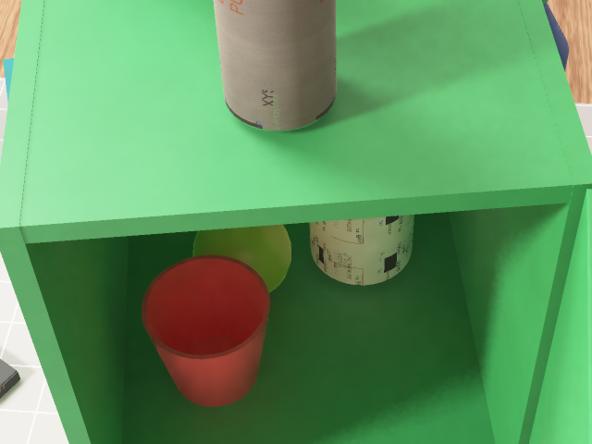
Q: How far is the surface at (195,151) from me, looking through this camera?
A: About 0.538 m
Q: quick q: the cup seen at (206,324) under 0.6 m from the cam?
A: Nope
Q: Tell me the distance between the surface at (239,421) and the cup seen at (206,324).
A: About 0.073 m
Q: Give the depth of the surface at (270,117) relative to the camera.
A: About 0.532 m
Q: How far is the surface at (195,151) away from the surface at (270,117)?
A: About 0.038 m
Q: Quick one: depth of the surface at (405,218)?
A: About 0.810 m
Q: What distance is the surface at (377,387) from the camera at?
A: About 0.795 m
